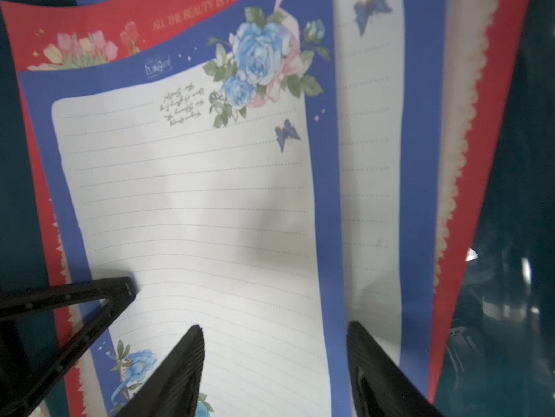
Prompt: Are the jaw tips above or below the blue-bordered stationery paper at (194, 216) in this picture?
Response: Below.

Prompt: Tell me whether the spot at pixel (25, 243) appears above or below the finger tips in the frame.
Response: Above.

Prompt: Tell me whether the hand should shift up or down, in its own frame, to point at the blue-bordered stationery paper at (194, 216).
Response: Up.

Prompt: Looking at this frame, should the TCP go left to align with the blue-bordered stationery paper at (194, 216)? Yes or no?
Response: Yes.

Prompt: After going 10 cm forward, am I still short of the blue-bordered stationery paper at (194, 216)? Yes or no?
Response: No.

